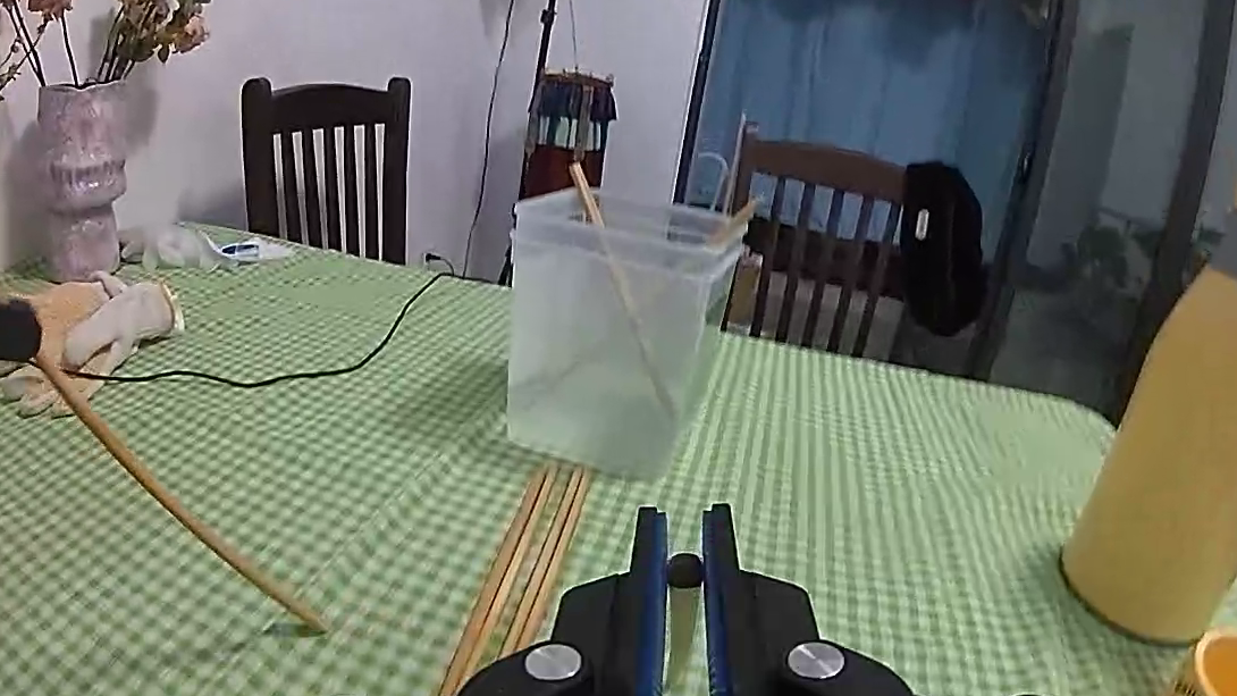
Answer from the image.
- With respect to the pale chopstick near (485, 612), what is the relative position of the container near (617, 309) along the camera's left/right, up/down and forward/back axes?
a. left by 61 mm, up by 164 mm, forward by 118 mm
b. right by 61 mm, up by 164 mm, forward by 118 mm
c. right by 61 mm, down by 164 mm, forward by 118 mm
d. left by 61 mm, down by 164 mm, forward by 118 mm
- b. right by 61 mm, up by 164 mm, forward by 118 mm
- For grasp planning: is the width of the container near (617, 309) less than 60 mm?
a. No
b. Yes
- a. No
